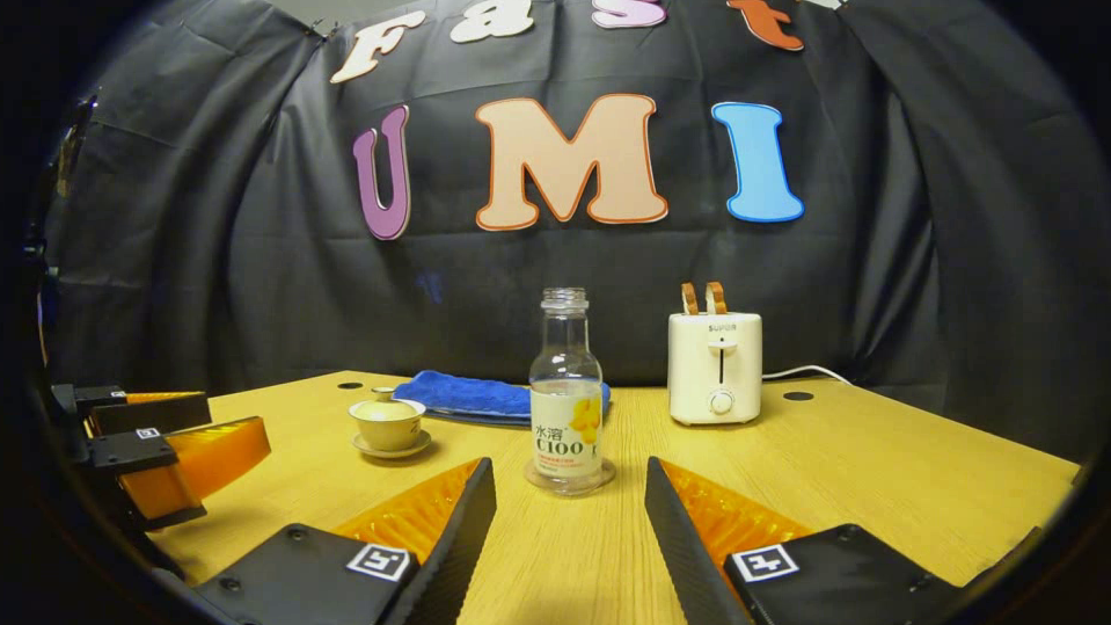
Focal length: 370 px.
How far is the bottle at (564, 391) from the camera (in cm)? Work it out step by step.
Actual size ~ 6.9 cm
Edges: (530, 391), (605, 391)
Size in pixels = 605 - 530 = 75 px
Distance from the camera = focal length * actual size / size in pixels = 370 * 6.9 / 75 = 34.0 cm
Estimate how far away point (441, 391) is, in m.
0.595
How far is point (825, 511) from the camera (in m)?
0.227
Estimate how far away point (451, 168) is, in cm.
75.0
